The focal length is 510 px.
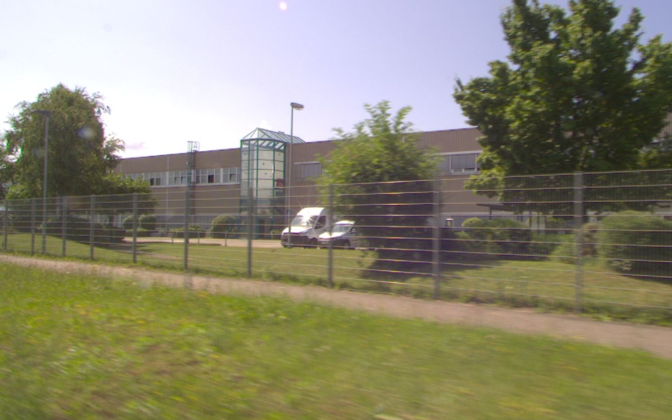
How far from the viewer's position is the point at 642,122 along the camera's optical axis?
14.8 metres

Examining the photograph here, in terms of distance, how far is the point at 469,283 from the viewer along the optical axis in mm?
9239

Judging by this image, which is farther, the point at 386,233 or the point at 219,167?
the point at 219,167

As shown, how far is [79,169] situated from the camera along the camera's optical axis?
1207 inches

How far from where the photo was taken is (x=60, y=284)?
35.3ft

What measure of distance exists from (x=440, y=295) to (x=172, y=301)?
443 centimetres

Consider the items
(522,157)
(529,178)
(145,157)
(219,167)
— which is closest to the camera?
(522,157)

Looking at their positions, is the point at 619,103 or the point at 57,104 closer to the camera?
the point at 619,103

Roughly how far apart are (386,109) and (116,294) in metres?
6.86

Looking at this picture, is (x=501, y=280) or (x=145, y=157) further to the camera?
(x=145, y=157)

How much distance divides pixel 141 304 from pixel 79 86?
86.9 feet

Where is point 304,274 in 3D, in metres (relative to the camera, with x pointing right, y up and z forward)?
(-0.63, -1.32, 10.90)

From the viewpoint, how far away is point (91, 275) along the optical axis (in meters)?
11.5

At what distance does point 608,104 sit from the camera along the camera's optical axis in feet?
43.8

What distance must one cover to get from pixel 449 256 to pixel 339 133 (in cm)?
374

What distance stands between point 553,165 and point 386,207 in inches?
220

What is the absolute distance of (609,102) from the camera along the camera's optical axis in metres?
13.5

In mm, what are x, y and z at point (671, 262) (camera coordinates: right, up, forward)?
(5863, -885, 8215)

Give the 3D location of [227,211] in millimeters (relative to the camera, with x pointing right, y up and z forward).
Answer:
(-2589, -35, 12701)

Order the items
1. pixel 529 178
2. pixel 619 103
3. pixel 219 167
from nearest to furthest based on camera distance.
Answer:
1. pixel 619 103
2. pixel 529 178
3. pixel 219 167

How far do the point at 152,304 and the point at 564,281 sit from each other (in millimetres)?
6923

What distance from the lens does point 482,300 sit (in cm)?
814

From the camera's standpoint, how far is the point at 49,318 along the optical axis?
7.06m
